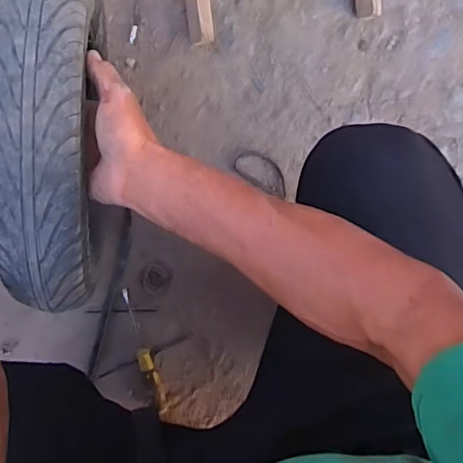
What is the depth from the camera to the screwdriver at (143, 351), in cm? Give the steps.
Opposite edges: (122, 288), (163, 413)
True size across the line of sight ≈ 20.6 cm
Size in pixels = √((163 − 122)² + (413 − 288)²) = 132 px
Focal length ≈ 530 px
Depth = focal length × true size / size in pixels = 530 × 20.6 / 132 = 82.7 cm
